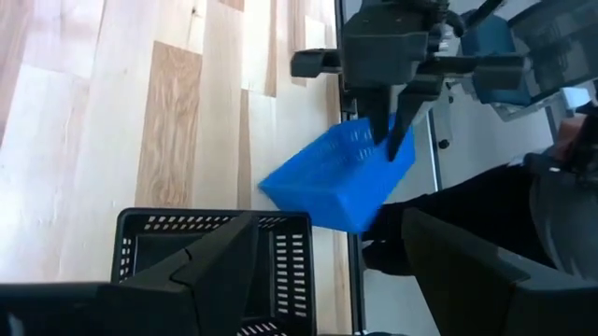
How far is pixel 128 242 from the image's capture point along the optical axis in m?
0.219

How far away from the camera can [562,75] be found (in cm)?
146.9

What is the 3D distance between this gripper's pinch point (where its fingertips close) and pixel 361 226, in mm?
169

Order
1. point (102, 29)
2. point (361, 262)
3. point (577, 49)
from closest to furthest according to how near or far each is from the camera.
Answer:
point (102, 29), point (361, 262), point (577, 49)

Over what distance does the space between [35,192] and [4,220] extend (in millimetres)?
24

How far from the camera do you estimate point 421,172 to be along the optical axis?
1.657 metres

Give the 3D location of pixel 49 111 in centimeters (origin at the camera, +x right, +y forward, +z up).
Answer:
(-19.7, 23.3, 4.6)

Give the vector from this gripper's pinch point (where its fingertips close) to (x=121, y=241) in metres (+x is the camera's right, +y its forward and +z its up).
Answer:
(-0.126, 0.084, -0.026)

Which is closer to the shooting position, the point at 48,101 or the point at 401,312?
the point at 48,101

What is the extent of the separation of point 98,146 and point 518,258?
28.2 centimetres

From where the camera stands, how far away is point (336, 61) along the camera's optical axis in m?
0.274

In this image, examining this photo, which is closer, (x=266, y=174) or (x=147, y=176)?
(x=147, y=176)

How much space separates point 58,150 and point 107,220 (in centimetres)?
6.5

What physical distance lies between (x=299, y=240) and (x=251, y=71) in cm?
19.5

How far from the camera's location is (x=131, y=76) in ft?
0.890

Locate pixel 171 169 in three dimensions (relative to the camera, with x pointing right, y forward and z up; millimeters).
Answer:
(-118, 273, 1)

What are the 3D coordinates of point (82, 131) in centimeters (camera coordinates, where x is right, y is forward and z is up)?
(-17.7, 24.2, 3.2)

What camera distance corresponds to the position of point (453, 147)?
181.4cm

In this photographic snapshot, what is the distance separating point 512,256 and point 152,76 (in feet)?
0.997

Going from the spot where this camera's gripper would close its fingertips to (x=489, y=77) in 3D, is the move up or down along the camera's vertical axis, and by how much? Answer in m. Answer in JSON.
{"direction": "up", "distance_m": 0.085}

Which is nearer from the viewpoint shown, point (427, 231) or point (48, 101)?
point (427, 231)

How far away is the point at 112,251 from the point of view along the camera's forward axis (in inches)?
9.28

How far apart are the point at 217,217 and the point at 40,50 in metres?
0.192

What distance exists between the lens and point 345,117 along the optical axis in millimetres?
406

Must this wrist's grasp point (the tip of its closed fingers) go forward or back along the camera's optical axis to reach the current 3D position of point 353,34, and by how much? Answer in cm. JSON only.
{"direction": "forward", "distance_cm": 7.6}

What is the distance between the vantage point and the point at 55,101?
236 mm

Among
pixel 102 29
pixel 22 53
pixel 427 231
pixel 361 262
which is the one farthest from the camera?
pixel 361 262
